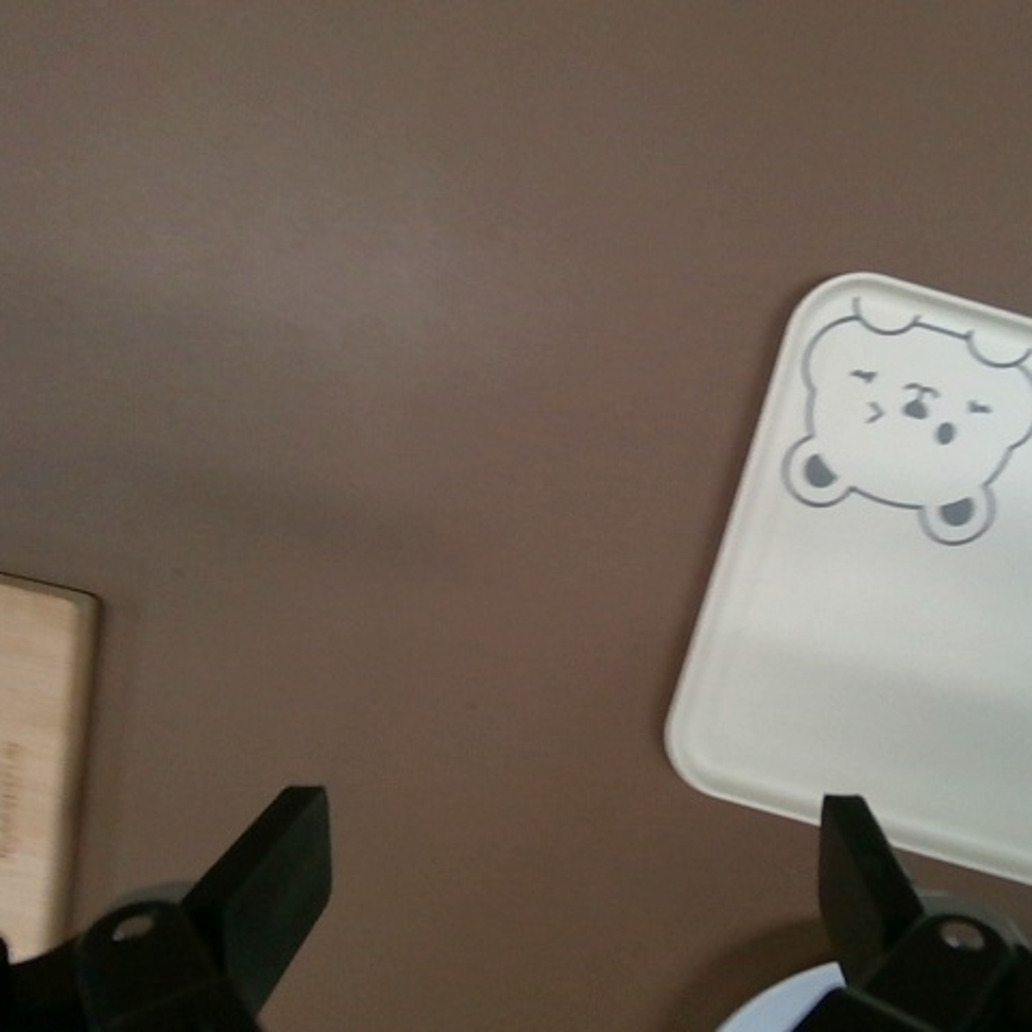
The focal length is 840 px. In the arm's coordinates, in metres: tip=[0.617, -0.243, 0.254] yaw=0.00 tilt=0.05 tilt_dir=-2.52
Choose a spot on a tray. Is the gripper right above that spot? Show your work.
Tray: at (1005, 611)
Spot straight below the gripper: (629, 588)
Error right in the picture ≈ 0.186 m
Error up in the picture ≈ -0.014 m
Picture right, in the arm's axes = (cos(yaw), sin(yaw)) = (cos(0.00), sin(0.00)) = (1.000, 0.000)
Picture up, in the arm's axes = (-sin(yaw), cos(yaw)) = (0.000, 1.000)
Move = error right × picture right + error up × picture up = 0.186 × (1.000, 0.000) + (-0.014) × (0.000, 1.000) = (0.186, -0.014) m
Goal = tip + move = (0.617, -0.243) + (0.186, -0.014) = (0.803, -0.257) m
Length of the move = √(0.186² + (-0.014)²) = 0.187 m
Lined up (within 0.02 m)? 0.187 ≥ 0.02, so no
